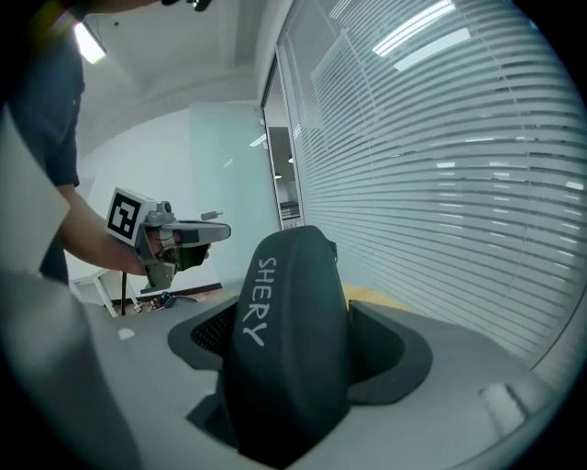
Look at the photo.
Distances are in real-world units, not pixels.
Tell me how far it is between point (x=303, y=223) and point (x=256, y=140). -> 50.7 in.
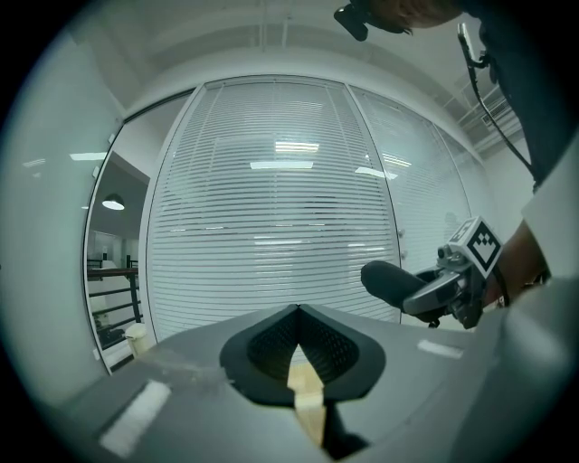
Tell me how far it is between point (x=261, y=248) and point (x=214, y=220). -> 8.4 in.
